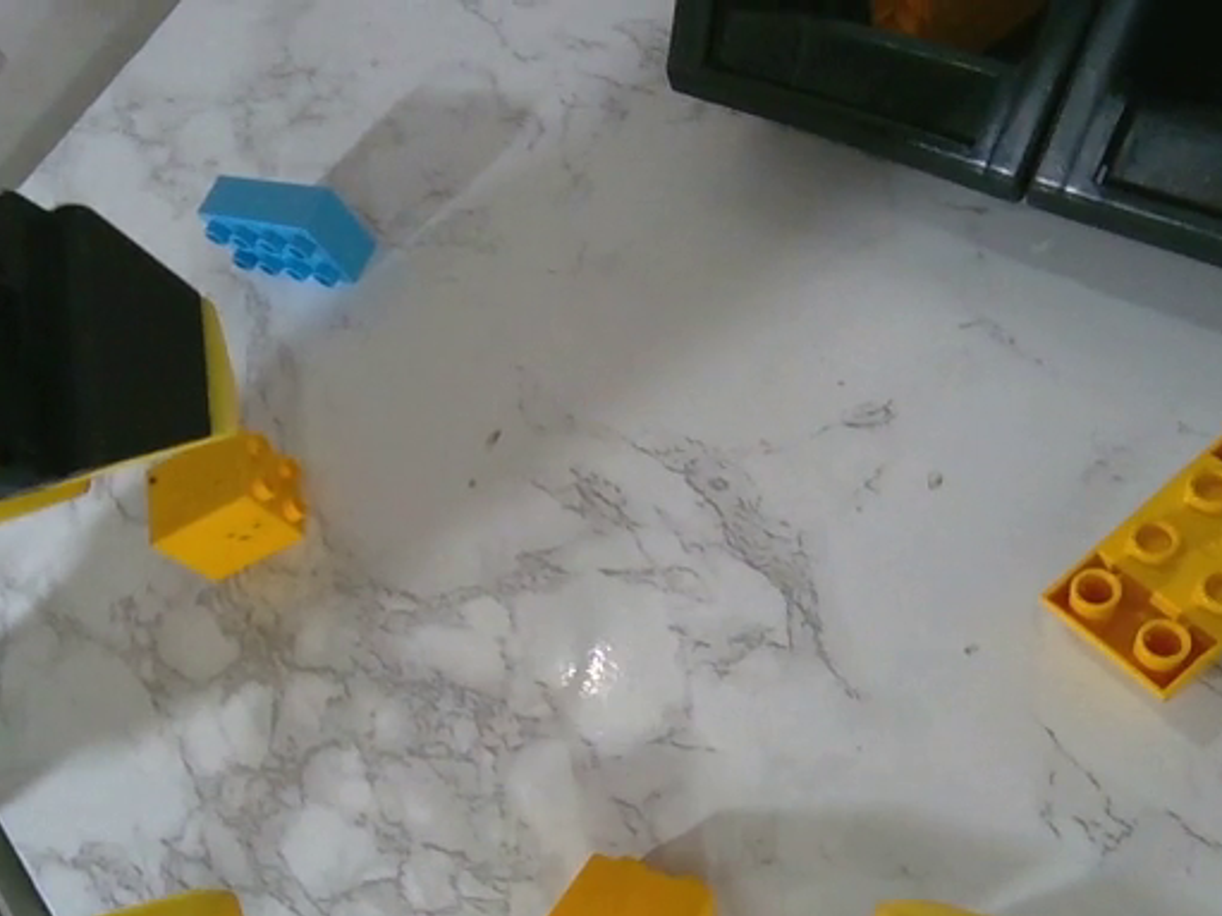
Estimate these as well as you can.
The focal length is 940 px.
Relative to the flat yellow lego plate at pixel x=1196, y=546, which way is the light blue lego at pixel x=288, y=230 in the photo: right or left? -> left
Using the flat yellow lego plate at pixel x=1196, y=546 as the origin, is the light blue lego at pixel x=288, y=230 up or down along the image's vertical axis? -> up
Does the flat yellow lego plate at pixel x=1196, y=546 have to move farther from or closer to the camera to get to the light blue lego at pixel x=288, y=230? -> farther
